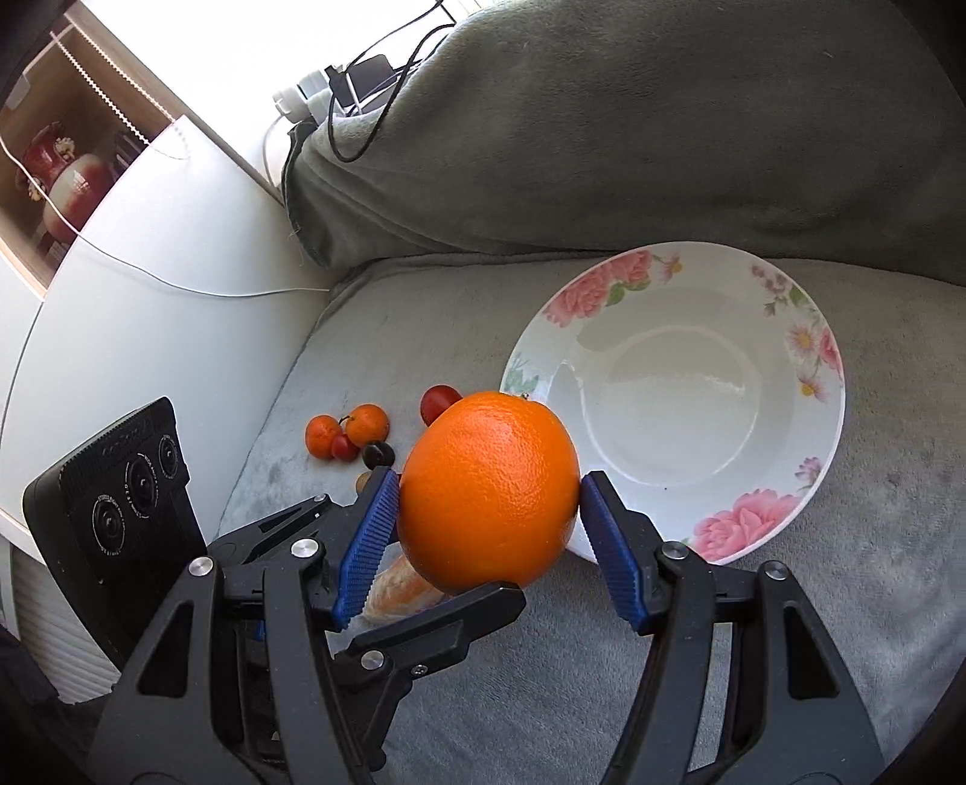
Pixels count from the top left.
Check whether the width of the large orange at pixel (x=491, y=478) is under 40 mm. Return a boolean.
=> false
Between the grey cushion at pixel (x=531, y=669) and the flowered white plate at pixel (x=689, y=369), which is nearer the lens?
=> the grey cushion
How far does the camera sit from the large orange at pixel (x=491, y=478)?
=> 10.3 cm
